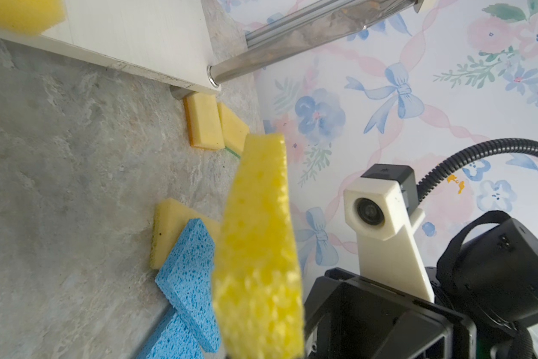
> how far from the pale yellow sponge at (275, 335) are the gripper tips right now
about 3.2 centimetres
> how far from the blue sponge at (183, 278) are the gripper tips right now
about 22.8 centimetres
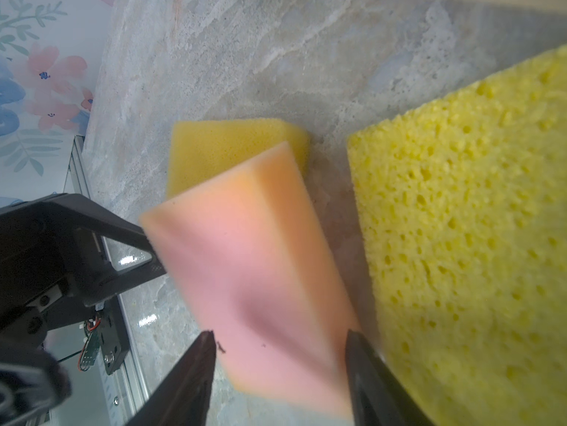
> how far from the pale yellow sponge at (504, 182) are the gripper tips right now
about 9.2 centimetres
